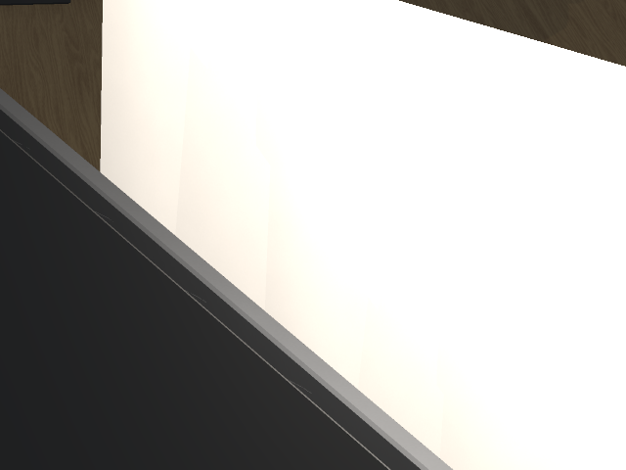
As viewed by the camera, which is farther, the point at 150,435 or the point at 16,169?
the point at 16,169

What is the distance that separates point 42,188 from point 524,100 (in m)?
0.197

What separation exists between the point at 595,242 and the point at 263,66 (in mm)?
165

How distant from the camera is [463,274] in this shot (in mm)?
1132

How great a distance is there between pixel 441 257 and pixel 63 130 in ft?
9.743

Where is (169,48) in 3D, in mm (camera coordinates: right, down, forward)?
(-59, -77, 1195)

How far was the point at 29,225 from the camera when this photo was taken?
1020mm

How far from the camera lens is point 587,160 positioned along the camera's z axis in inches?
42.44

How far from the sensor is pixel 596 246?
108.8 cm

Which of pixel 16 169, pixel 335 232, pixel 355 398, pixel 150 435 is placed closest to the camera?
pixel 355 398

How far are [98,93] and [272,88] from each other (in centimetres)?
305.9

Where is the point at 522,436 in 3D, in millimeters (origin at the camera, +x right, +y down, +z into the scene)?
(83, 79, 1136)

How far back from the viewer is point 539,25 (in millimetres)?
4519

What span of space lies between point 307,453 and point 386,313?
0.311 m

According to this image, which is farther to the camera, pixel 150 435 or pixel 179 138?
pixel 179 138

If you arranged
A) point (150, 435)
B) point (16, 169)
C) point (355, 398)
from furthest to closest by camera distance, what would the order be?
point (16, 169)
point (150, 435)
point (355, 398)

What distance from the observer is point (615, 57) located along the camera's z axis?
4404 mm

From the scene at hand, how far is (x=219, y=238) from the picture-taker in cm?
121.0

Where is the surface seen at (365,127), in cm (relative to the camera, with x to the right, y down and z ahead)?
(2.1, -4.2, 114.1)

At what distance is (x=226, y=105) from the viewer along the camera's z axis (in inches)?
46.64

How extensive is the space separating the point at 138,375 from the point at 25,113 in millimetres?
118

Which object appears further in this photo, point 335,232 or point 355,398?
point 335,232

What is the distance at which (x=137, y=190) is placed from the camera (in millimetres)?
1230
